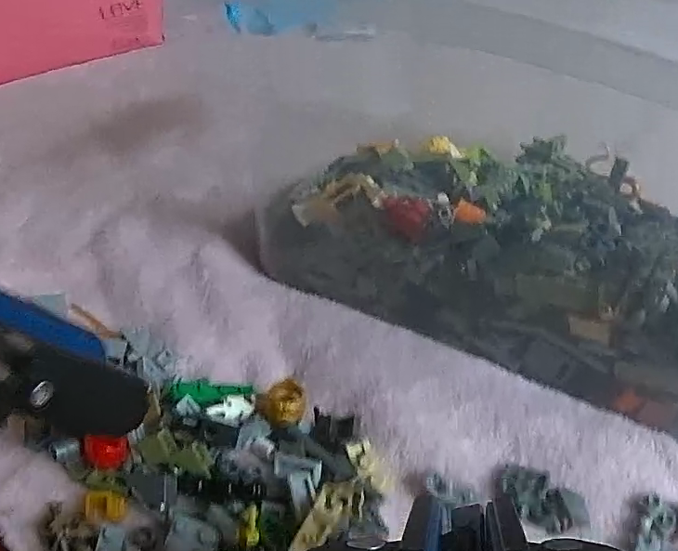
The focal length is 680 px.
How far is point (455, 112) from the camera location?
22.6 cm

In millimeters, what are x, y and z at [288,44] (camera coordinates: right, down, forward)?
(-21, -87, 250)

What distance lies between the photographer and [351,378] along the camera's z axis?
26.3cm

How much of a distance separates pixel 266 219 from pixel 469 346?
105 mm

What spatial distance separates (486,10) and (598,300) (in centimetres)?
10.8

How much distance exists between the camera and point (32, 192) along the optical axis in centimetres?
38.4

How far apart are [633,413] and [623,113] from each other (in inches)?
4.65

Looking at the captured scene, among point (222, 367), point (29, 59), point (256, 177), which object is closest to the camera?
point (222, 367)

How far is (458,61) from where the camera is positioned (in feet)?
0.700

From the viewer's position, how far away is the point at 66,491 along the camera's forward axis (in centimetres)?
21.6

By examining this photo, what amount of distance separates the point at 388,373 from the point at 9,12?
1.610ft

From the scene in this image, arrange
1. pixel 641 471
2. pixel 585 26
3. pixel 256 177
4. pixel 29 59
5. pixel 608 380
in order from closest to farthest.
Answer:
pixel 641 471 → pixel 608 380 → pixel 256 177 → pixel 585 26 → pixel 29 59

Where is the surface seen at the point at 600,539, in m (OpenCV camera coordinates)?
(0.084, 0.086, 0.203)

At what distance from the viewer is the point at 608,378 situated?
0.800 feet

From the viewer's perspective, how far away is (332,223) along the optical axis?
0.284 metres

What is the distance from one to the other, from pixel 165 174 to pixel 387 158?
7.56 inches

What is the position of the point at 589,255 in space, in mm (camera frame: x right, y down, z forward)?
(85, -8, 225)

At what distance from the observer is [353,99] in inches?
9.75

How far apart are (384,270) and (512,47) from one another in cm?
11.3

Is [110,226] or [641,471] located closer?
[641,471]

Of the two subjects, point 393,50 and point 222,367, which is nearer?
point 393,50

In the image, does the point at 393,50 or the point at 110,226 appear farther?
the point at 110,226

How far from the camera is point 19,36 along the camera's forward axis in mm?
544
